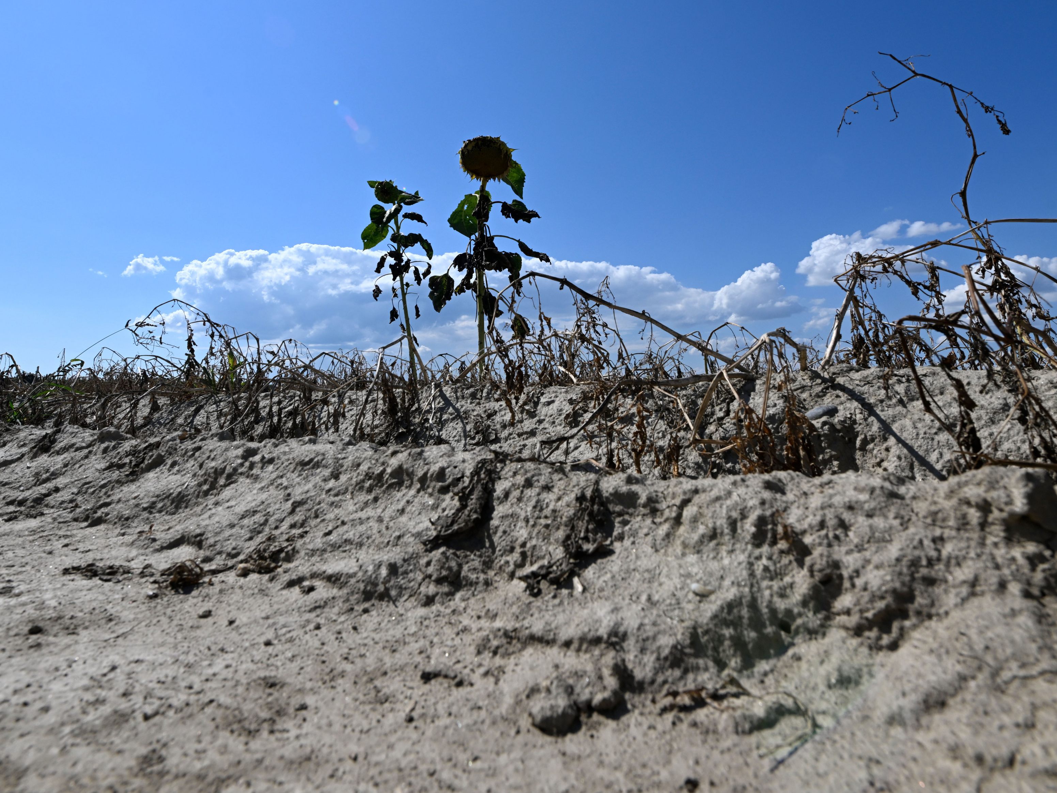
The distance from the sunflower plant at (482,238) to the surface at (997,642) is two hundred seventy-two centimetres.
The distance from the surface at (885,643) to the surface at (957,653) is eleven centimetres.
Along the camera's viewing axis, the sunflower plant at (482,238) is three hundred forty-three centimetres out.
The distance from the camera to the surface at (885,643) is one hundred twenty-five centimetres.
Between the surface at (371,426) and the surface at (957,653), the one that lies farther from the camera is the surface at (371,426).
